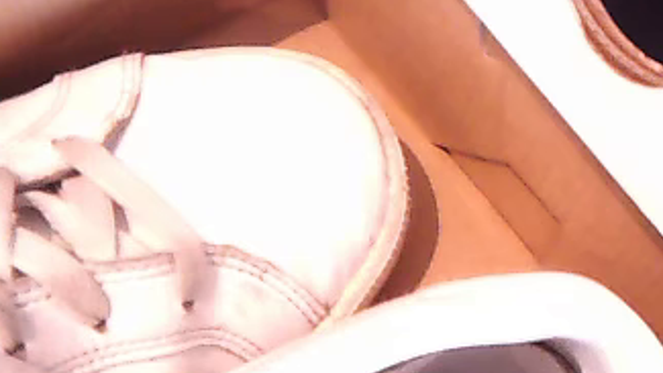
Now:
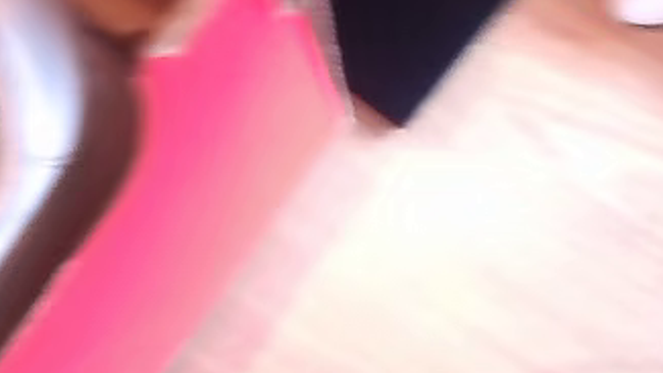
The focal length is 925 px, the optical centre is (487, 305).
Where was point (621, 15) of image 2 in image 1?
out of view
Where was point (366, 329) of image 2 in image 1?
out of view
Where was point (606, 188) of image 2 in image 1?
out of view
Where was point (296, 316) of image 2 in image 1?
out of view
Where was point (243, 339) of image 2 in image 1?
out of view
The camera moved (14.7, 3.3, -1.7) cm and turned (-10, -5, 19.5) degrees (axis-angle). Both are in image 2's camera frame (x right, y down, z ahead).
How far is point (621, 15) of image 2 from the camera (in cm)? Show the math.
Match in image 1: out of view, so can't triangulate
Estimated depth ≈ 29.3 cm
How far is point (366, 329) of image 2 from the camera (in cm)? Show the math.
Match in image 1: out of view, so can't triangulate
Estimated depth ≈ 27.3 cm
